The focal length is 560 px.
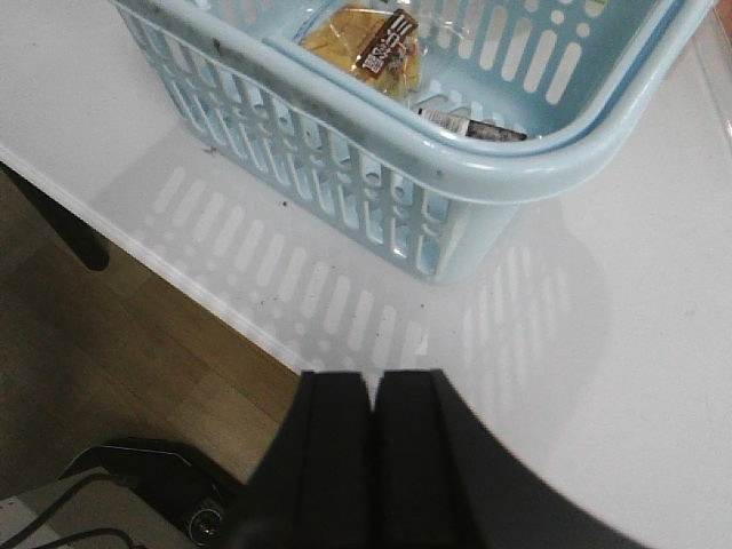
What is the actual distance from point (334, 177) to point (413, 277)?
10.2cm

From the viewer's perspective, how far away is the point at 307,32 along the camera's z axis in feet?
1.562

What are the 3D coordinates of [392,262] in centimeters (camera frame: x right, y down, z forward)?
(2.1, 0.1, 38.6)

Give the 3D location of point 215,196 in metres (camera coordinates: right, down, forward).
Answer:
(-0.109, -0.048, 0.419)

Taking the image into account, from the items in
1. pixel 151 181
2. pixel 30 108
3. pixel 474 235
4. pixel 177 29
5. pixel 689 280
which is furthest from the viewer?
pixel 30 108

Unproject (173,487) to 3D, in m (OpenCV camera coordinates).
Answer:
(-0.357, 0.428, 1.074)

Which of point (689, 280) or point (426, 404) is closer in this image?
point (426, 404)

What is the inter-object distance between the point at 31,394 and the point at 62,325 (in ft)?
0.496

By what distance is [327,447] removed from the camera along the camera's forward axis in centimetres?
8.8

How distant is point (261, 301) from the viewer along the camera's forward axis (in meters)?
0.383

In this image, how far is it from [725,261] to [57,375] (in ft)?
3.979

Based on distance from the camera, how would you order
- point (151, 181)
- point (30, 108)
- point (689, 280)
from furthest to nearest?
1. point (30, 108)
2. point (151, 181)
3. point (689, 280)

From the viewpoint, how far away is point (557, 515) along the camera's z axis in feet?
0.233

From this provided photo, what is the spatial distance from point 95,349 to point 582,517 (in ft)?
4.251

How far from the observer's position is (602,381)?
360 millimetres

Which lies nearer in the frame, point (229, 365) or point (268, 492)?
point (268, 492)

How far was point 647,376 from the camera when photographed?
1.184ft

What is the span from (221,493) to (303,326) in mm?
833

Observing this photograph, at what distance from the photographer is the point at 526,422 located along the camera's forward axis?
1.145ft

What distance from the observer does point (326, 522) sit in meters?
0.072

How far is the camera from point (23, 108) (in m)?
0.453

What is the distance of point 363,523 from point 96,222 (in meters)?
0.394

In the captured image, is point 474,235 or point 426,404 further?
point 474,235
